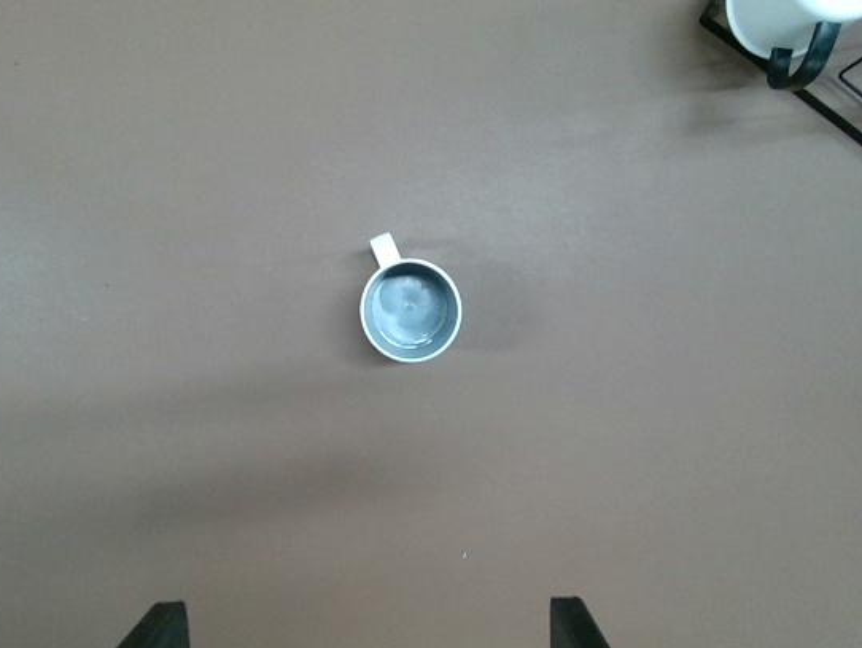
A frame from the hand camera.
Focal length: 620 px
(1) Tell me the distance from the viewpoint to the cup at 411,306. Tell me briefly.
Solution: It's about 58.5 centimeters away.
(2) My fingers vs the cup at 411,306: how far apart, left to right? Tell me briefly.
Solution: It comes to 1.3 centimeters right.
(3) Going by the picture from the wrist, should the gripper shift up or shift down to point at the cup at 411,306? Tell me briefly.
Solution: Up, in the image.
